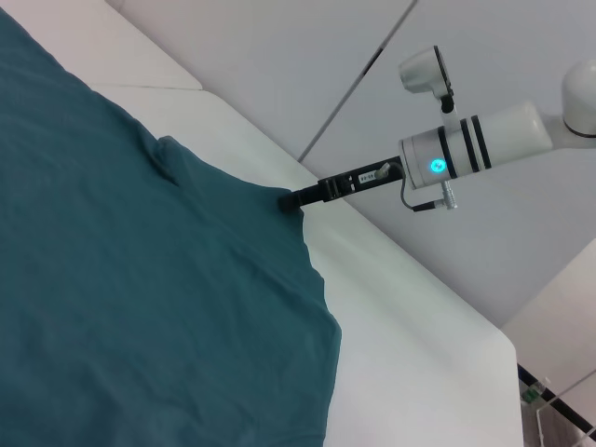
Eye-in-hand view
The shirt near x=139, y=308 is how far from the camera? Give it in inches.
Depth: 14 in.

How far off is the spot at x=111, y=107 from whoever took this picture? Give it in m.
Roughly 0.57 m from the viewpoint.

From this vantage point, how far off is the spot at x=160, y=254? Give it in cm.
Approximately 43 cm.

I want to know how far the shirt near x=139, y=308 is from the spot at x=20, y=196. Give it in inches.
Just about 4 in.

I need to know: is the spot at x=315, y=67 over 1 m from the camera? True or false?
False.

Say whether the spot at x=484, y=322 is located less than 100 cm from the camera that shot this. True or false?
True.

